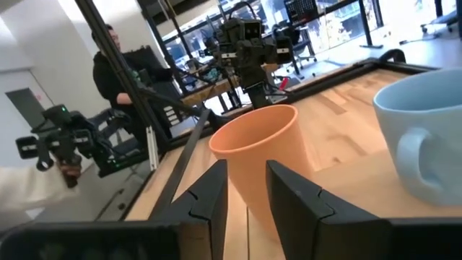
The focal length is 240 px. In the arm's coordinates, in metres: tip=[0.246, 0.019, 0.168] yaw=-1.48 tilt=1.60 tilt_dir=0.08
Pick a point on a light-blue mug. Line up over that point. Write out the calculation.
Light-blue mug: pixel (417, 104)
Spot straight below the gripper: below the picture
Gap right in the picture ≈ 0.165 m
Gap up in the picture ≈ 0.134 m
Picture right, in the arm's axes = (cos(yaw), sin(yaw)) = (cos(-1.48), sin(-1.48)) = (0.091, -0.996)
Picture up, in the arm's axes = (-sin(yaw), cos(yaw)) = (0.996, 0.091)
Move = gap right * picture right + gap up * picture up = 0.165 * (0.091, -0.996) + 0.134 * (0.996, 0.091) = (0.148, -0.152) m
New position = tip + move = (0.246, 0.019) + (0.148, -0.152) = (0.394, -0.133) m
Length of the move = sqrt(0.148^2 + (-0.152)^2) = 0.212 m
Lined up to begin with (within 0.02 m)? 0.212 >= 0.02, so no
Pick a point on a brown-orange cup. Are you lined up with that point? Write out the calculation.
Brown-orange cup: pixel (267, 140)
Spot straight below the gripper: below the picture
Gap right in the picture ≈ 0.011 m
Gap up in the picture ≈ 0.069 m
Picture right, in the arm's axes = (cos(yaw), sin(yaw)) = (cos(-1.48), sin(-1.48)) = (0.091, -0.996)
Picture up, in the arm's axes = (-sin(yaw), cos(yaw)) = (0.996, 0.091)
Move = gap right * picture right + gap up * picture up = 0.011 * (0.091, -0.996) + 0.069 * (0.996, 0.091) = (0.070, -0.005) m
New position = tip + move = (0.246, 0.019) + (0.070, -0.005) = (0.316, 0.014) m
Length of the move = sqrt(0.070^2 + (-0.005)^2) = 0.070 m
Lined up (within 0.02 m)? 0.070 >= 0.02, so no
